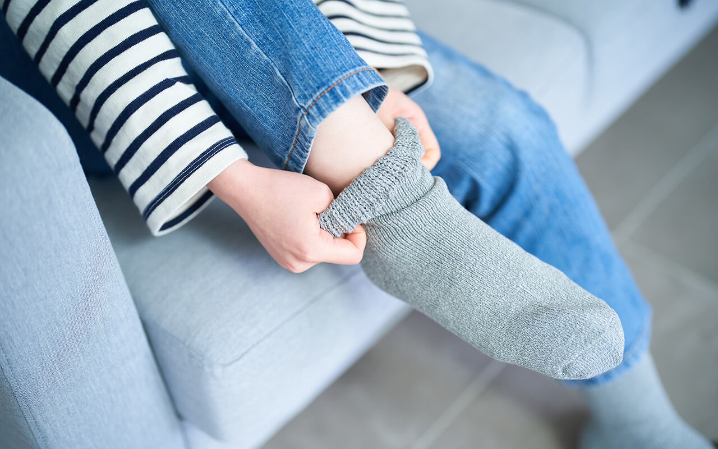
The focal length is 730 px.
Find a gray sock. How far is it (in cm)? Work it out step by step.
Position in the image: (470, 271)
Edge pixels: (351, 183), (608, 369)
Size in pixels = sqrt((608 - 351)**2 + (369 - 183)**2) = 317 px
True size ~ 25.3 cm
Distance from the camera = focal length * true size / size in pixels = 730 * 25.3 / 317 = 58.3 cm
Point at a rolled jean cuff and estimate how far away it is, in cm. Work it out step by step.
Position in the image: (330, 105)
Edge pixels: (281, 166), (374, 69)
Size in pixels = sqrt((374 - 281)**2 + (166 - 69)**2) = 134 px
True size ~ 10.4 cm
Distance from the camera = focal length * true size / size in pixels = 730 * 10.4 / 134 = 56.7 cm
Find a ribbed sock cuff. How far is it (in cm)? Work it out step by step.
Position in the image: (382, 184)
Edge pixels: (330, 233), (422, 146)
Size in pixels = sqrt((422 - 330)**2 + (233 - 146)**2) = 127 px
True size ~ 10.0 cm
Distance from the camera = focal length * true size / size in pixels = 730 * 10.0 / 127 = 57.5 cm
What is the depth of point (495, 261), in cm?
57.9
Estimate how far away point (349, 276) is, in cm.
70.6
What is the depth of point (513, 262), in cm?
58.1
